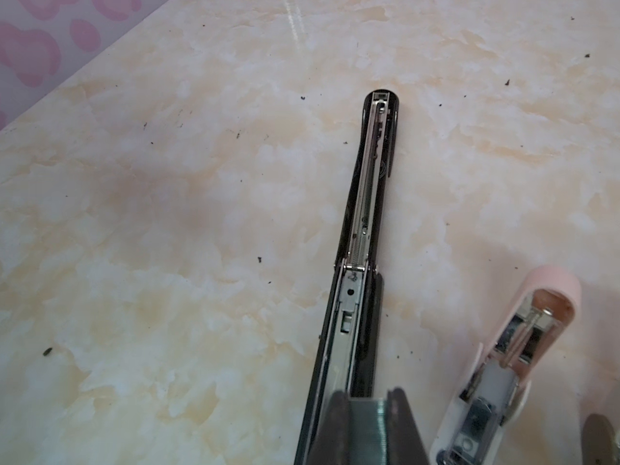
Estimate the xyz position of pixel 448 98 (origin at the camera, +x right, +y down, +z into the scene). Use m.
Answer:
(0.122, -0.110, 0.266)

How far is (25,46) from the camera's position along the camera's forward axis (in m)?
0.436

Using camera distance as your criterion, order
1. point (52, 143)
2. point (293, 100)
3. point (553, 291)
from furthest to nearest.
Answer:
point (52, 143) → point (293, 100) → point (553, 291)

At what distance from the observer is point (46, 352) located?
0.240m

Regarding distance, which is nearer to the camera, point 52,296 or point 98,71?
point 52,296

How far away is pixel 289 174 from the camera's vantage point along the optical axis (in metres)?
0.265

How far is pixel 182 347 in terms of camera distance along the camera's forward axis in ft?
0.718

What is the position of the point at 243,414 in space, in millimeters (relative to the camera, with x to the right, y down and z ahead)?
(-35, 95, 192)

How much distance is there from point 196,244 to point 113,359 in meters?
0.081

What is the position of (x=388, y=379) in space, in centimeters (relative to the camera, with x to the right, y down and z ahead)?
(4.5, 7.8, 18.0)

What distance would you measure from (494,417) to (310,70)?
0.305 metres

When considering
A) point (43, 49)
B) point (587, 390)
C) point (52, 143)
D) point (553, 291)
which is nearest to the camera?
point (553, 291)

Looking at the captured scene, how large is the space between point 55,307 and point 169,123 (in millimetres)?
164

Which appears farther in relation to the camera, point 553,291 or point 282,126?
point 282,126

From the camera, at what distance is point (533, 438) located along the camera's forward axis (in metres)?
0.149

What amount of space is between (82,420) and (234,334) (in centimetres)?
9.2

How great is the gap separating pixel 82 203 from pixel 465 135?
31.5cm

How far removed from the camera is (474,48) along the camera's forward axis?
28.8 cm

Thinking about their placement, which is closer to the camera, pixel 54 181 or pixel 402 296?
pixel 402 296

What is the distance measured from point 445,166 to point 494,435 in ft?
0.547

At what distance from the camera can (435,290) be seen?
194 millimetres

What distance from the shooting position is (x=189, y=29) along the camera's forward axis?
39.9 cm

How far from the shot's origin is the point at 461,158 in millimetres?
234
